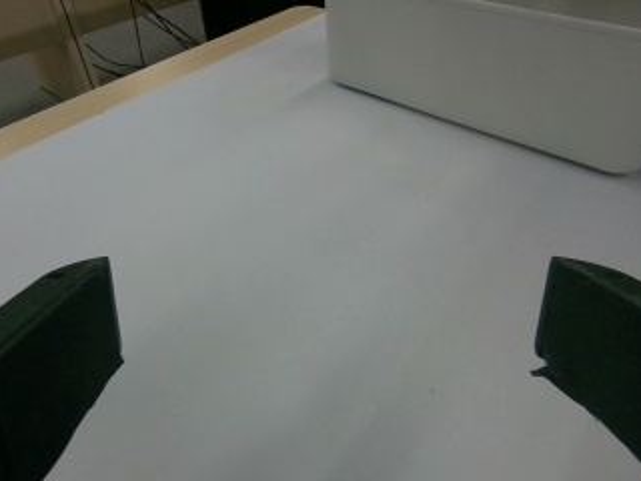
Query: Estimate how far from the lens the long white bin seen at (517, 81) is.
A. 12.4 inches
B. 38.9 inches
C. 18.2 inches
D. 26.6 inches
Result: A
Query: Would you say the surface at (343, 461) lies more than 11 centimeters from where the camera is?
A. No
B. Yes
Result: B
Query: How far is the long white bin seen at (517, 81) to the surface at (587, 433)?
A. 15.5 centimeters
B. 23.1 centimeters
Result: B
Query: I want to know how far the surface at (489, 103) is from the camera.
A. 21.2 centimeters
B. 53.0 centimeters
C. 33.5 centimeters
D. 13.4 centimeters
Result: C
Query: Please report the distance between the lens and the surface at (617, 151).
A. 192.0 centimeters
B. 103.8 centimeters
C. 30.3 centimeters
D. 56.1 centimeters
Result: C
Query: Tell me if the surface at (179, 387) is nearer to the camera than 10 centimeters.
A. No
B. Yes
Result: A
